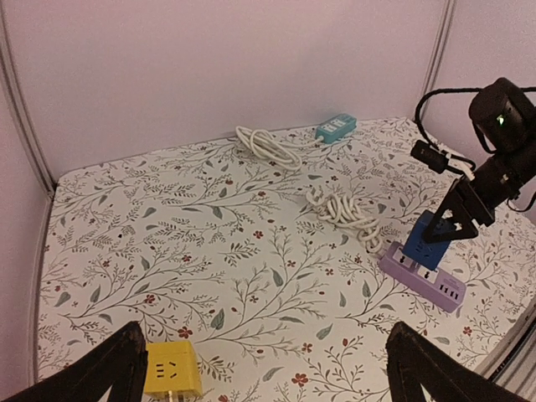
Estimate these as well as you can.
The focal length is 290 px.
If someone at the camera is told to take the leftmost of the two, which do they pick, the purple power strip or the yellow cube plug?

The yellow cube plug.

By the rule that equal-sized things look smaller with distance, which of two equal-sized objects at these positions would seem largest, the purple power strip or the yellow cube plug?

The yellow cube plug.

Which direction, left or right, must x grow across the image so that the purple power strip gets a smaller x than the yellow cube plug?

Left.

